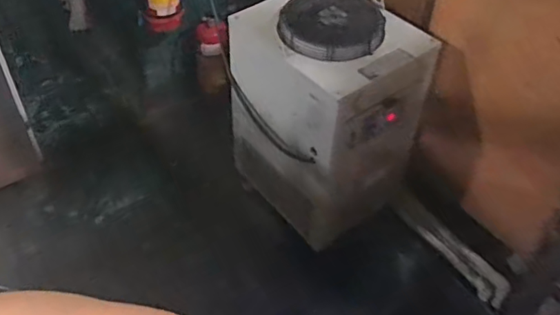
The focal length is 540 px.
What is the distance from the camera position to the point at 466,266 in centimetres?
164.2

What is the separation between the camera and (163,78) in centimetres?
206.3

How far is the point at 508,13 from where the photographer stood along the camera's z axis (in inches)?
49.96

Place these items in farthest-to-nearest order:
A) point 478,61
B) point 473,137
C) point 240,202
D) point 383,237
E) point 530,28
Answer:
point 240,202, point 383,237, point 473,137, point 478,61, point 530,28

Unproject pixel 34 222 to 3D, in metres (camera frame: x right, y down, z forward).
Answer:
(-0.833, 0.221, 1.784)

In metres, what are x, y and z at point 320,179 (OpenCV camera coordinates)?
(0.103, 0.056, 1.513)

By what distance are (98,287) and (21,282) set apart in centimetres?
25.2

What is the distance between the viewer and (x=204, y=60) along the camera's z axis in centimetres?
197.2

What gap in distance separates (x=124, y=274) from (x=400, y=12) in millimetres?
1230

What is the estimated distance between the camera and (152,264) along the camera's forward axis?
1875mm

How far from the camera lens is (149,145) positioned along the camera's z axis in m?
2.077

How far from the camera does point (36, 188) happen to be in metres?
1.799

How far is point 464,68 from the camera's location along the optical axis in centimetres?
142.8

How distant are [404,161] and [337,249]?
341mm

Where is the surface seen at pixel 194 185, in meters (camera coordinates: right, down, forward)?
(-0.333, 0.105, 2.076)

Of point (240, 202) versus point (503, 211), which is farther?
point (240, 202)

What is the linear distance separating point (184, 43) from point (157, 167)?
490mm

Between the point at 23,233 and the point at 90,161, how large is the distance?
1.317ft

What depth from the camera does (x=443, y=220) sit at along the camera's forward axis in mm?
1677

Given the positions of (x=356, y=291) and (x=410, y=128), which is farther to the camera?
(x=356, y=291)

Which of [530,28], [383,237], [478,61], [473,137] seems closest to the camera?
[530,28]

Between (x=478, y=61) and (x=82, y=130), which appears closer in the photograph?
(x=478, y=61)

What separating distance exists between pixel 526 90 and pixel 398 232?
57.3cm
